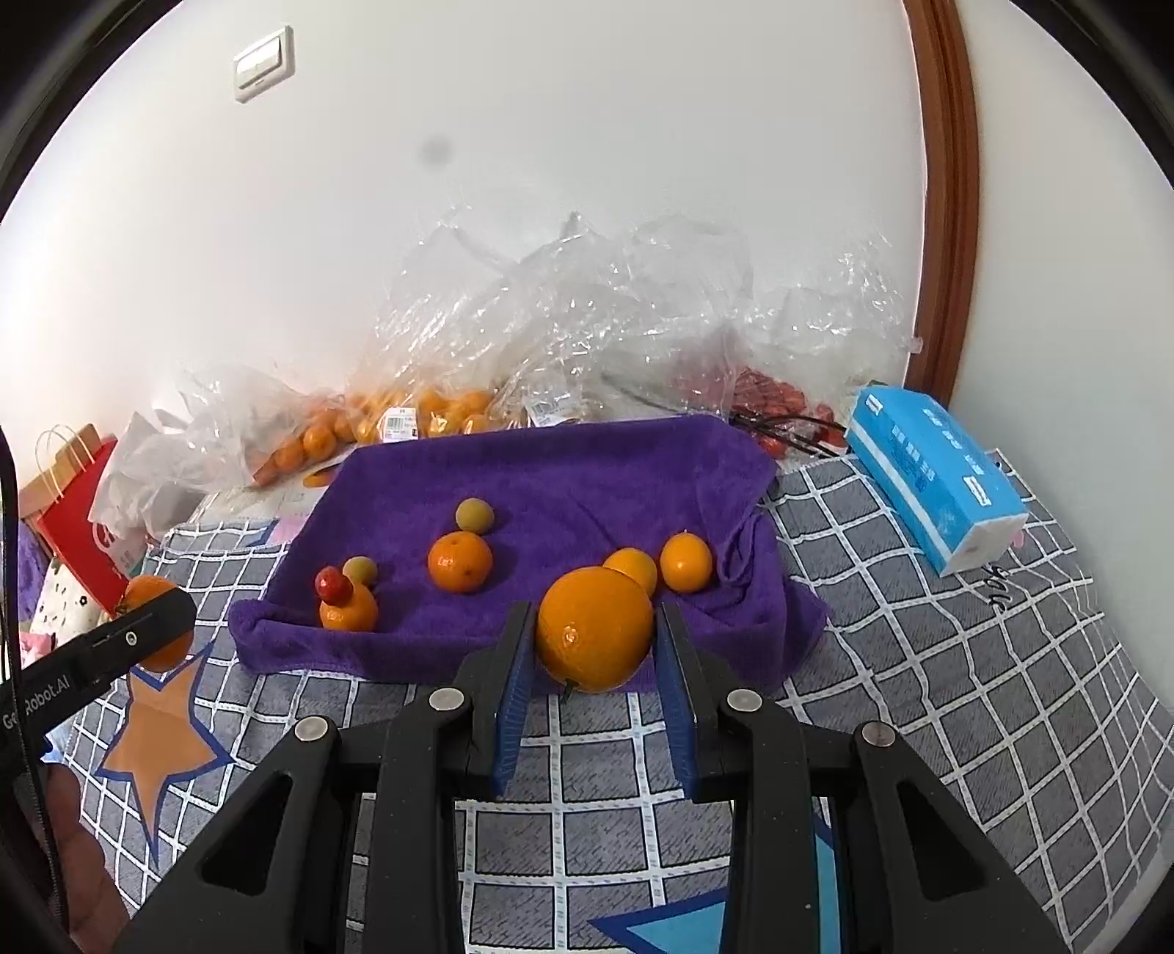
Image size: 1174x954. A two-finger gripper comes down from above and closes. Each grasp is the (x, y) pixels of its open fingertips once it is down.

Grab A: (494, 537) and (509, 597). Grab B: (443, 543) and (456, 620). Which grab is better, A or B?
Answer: B

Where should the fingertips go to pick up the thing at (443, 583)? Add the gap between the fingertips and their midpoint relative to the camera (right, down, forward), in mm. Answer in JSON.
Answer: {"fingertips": [[420, 567], [514, 578]], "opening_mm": 71, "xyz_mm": [-85, 48, 286]}

